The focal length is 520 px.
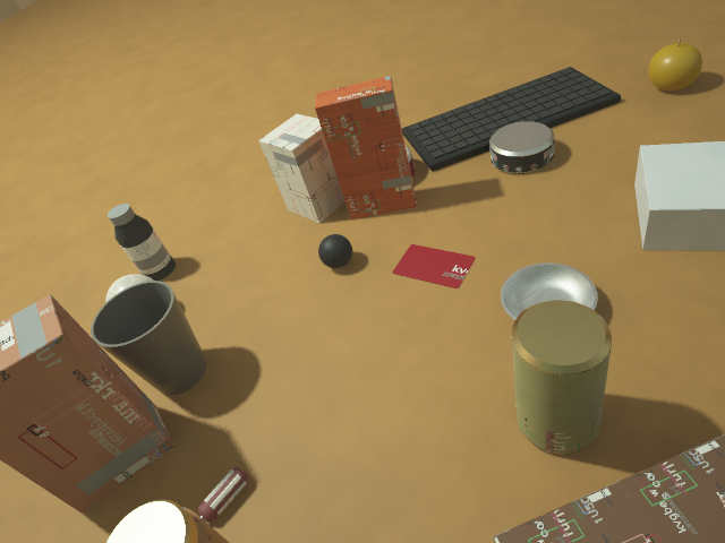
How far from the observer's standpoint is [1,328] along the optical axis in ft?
1.377

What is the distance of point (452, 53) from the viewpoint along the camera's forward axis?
1033mm

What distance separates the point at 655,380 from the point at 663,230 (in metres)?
0.169

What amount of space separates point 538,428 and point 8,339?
0.422 meters

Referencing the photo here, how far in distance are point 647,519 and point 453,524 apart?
0.141 meters

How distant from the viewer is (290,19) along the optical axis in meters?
1.455

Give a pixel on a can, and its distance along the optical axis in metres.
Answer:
[560, 375], 0.344 metres

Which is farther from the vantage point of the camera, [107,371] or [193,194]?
[193,194]

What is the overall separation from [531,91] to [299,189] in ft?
1.350

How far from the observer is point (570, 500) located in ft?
1.300

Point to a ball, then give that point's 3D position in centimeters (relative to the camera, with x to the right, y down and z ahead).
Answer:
(335, 251), at (-3.2, -2.4, 62.2)

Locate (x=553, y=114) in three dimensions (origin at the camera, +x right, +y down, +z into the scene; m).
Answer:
(0.281, -0.231, 0.761)

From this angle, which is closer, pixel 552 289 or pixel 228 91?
pixel 552 289

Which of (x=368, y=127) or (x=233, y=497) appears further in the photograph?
(x=368, y=127)

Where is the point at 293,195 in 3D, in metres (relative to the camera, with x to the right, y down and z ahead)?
(-0.096, -0.107, 0.725)

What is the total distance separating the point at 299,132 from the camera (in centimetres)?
67.8

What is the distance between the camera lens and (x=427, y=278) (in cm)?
60.0

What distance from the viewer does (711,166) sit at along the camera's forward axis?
54.1 centimetres

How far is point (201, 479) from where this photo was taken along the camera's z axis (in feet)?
1.590

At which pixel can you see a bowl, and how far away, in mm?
(546, 287), 545 mm
